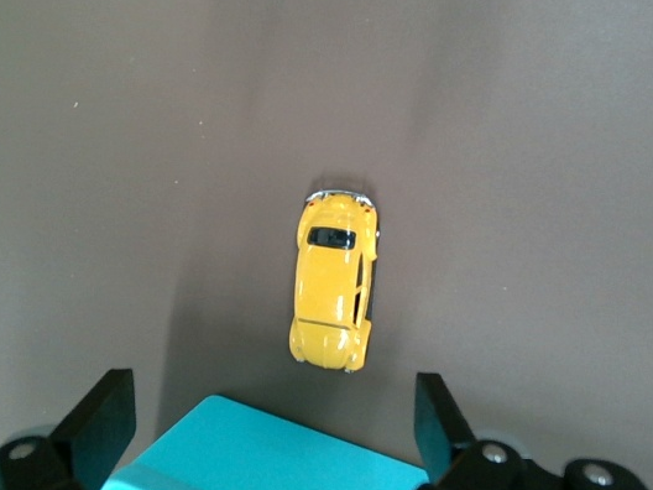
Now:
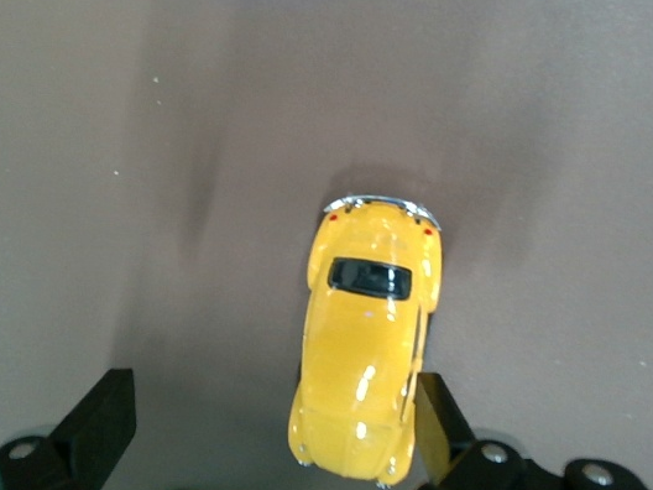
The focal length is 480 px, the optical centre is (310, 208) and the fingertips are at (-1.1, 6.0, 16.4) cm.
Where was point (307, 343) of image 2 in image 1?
[297, 282]
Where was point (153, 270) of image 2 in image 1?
[199, 247]
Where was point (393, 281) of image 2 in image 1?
[349, 240]
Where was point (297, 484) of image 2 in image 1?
[298, 380]
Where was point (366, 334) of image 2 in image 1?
[331, 272]
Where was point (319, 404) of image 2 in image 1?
[306, 319]
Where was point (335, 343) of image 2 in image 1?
[313, 279]
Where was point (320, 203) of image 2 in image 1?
[305, 196]
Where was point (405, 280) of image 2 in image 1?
[352, 238]
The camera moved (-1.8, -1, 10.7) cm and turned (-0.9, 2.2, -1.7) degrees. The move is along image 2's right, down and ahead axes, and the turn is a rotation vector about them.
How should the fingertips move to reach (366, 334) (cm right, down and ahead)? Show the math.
Same point in image 1: (331, 272)
Lens distortion: small
Corrected for the turn = (331, 272) rotated by (0.9, -2.2, 1.7) degrees = (311, 265)
Shift in y = 265 - 334 = -69 px
Pixels from centre = 265 - 208 = 57 px
Depth = (focal length * move down - pixels from centre * move ahead) / shift = (480 * (-1) - 57 * 10.7) / (-69) = (-480 - 609.9) / (-69) = -1089.9 / (-69) = 15.8 cm
Right of the camera = (x - centre x) * depth / focal length = (366 - 310) * 15.8 / 480 = 1.8 cm
Down from the camera = (y - centre y) * depth / focal length = (334 - 208) * 15.8 / 480 = 4.1 cm
From the fingertips = (right, down, depth) - fingertips = (1.8, 4.1, 15.8) - (-1.1, 6.0, 16.4) = (2.9, -1.9, -0.6) cm
Between the fingers? no
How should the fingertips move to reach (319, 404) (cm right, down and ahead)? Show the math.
Same point in image 1: (306, 319)
Lens distortion: small
Corrected for the turn = (306, 319) rotated by (0.9, -2.2, 1.7) degrees = (284, 311)
Shift in y = 311 - 404 = -93 px
Pixels from centre = 311 - 208 = 103 px
Depth = (focal length * move down - pixels from centre * move ahead) / shift = (480 * (-1) - 103 * 10.7) / (-93) = (-480 - 1102.1) / (-93) = -1582.1 / (-93) = 17.0 cm
Right of the camera = (x - centre x) * depth / focal length = (319 - 310) * 17.0 / 480 = 0.3 cm
Down from the camera = (y - centre y) * depth / focal length = (404 - 208) * 17.0 / 480 = 6.9 cm
From the fingertips = (right, down, depth) - fingertips = (0.3, 6.9, 17.0) - (-1.1, 6.0, 16.4) = (1.4, 0.9, 0.6) cm
Between the fingers? maybe
